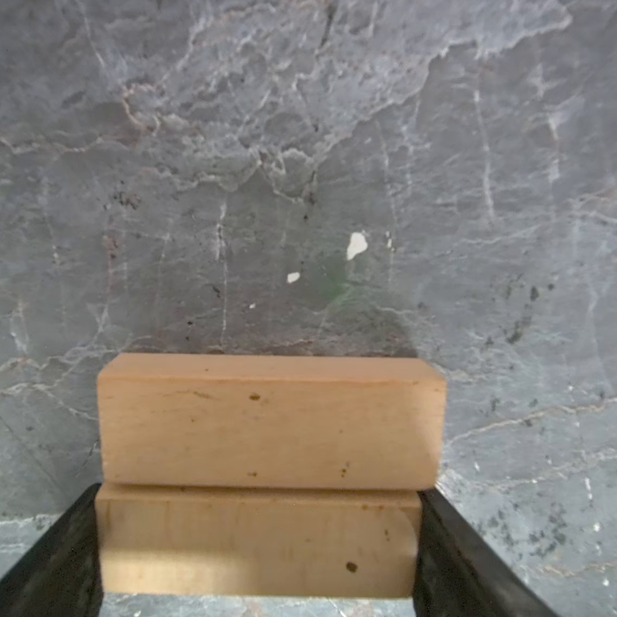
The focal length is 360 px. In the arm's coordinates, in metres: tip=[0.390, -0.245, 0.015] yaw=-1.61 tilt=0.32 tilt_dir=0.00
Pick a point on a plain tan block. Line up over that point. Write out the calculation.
Plain tan block: at (212, 420)
Spot straight below the gripper: (256, 511)
Error right in the image ≈ -0.009 m
Error up in the image ≈ 0.030 m
Image right, in the arm's axes = (cos(yaw), sin(yaw)) = (cos(-1.61), sin(-1.61)) = (-0.039, -0.999)
Image up, in the arm's axes = (-sin(yaw), cos(yaw)) = (0.999, -0.039)
Move = error right × image right + error up × image up = -0.009 × (-0.039, -0.999) + 0.030 × (0.999, -0.039) = (0.030, 0.008) m
New position = tip + move = (0.390, -0.245) + (0.030, 0.008) = (0.420, -0.237) m
Length of the move = √(0.030² + 0.008²) = 0.031 m
Lined up before the move (within 0.02 m)? 0.031 ≥ 0.02, so no
